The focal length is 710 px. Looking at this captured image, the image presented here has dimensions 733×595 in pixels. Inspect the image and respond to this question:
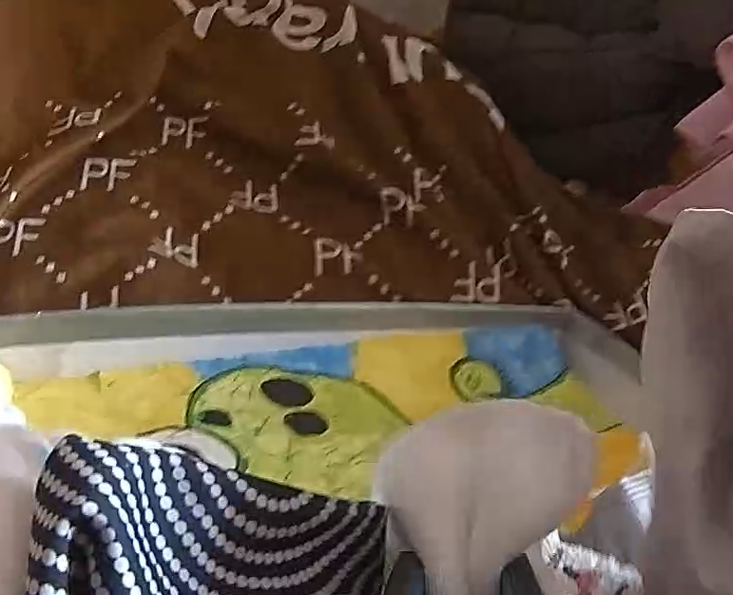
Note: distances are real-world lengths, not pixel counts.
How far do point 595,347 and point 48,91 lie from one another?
15.44 inches

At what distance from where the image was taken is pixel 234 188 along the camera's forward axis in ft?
1.494

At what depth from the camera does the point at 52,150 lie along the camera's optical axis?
15.59 inches

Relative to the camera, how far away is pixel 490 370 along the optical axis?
0.394 m

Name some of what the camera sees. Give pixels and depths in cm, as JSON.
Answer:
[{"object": "grey cloth", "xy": [722, 412], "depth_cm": 16.9}, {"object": "shallow box", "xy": [284, 322], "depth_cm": 36.0}, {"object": "navy striped sock", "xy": [207, 536], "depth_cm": 12.7}, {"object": "brown blanket", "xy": [93, 147], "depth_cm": 42.1}, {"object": "white sock", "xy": [482, 489], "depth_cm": 14.1}]

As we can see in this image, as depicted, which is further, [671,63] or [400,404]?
[671,63]

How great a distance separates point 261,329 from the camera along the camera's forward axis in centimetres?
35.5

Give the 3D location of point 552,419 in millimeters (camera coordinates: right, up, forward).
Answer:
(41, -27, 152)

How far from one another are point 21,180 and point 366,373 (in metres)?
0.223

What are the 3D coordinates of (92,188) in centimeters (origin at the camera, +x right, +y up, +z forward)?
(-16.5, 6.9, 40.3)

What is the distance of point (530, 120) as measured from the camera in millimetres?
742

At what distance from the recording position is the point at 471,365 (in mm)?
392

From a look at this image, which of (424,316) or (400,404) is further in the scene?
(424,316)

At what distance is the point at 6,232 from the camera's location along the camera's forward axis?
360mm

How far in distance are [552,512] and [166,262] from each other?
306mm

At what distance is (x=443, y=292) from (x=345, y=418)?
144 millimetres

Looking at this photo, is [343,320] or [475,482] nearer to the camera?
[475,482]

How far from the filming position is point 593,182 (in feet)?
2.321
